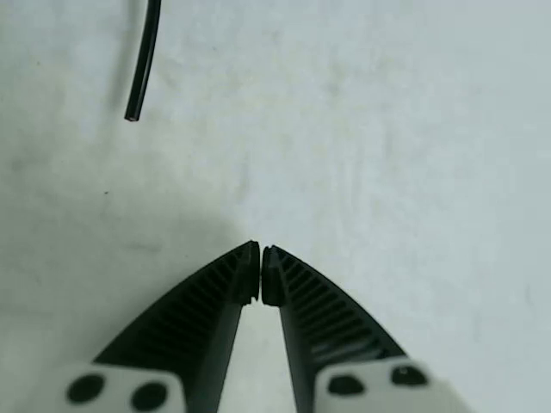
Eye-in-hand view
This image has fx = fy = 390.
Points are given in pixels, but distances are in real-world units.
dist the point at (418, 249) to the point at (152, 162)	11.4 cm
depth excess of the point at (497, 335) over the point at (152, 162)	3.3 cm
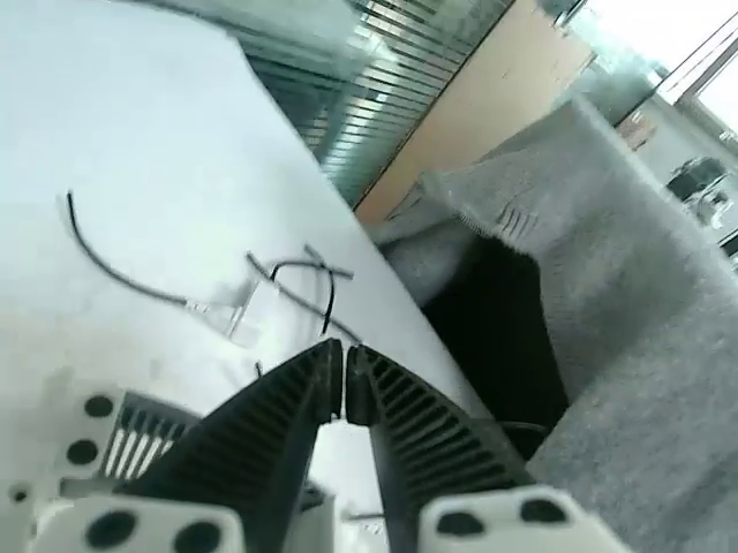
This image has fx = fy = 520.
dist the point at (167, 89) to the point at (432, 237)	32.5 cm
